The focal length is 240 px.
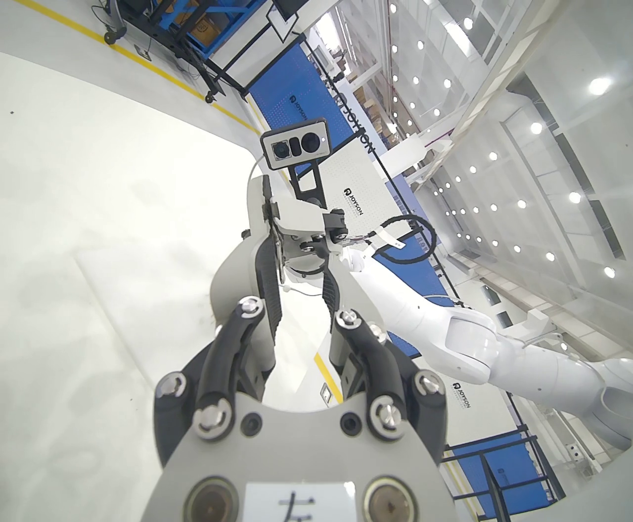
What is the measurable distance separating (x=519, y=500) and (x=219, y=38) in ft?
20.853

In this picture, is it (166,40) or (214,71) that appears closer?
(166,40)

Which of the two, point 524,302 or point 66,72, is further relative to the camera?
point 524,302

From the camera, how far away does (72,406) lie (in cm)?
17.5

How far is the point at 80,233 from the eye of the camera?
234mm

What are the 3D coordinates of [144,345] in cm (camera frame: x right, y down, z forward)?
(-17.2, 8.9, 24.3)

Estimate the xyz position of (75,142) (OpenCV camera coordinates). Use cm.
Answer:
(-28.2, -14.5, 26.6)

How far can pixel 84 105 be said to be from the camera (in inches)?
11.57

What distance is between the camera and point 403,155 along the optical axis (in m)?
4.932

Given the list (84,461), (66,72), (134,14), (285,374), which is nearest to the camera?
(84,461)

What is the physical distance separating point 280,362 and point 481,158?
634.1 centimetres

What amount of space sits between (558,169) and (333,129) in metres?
3.629

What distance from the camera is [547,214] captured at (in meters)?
4.022

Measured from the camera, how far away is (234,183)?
554 millimetres

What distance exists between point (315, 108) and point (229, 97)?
1.083m

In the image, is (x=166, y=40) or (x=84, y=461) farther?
(x=166, y=40)

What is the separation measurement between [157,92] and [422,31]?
5.104 metres

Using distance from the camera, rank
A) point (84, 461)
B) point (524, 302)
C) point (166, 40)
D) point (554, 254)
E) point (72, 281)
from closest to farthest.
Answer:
point (84, 461) < point (72, 281) < point (166, 40) < point (554, 254) < point (524, 302)

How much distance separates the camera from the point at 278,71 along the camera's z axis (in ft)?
10.139

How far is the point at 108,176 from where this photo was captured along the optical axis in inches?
11.26

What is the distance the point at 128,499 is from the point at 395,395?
0.864 ft

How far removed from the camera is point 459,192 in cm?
602.3

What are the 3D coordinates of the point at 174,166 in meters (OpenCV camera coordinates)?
(-0.231, -0.165, 0.402)
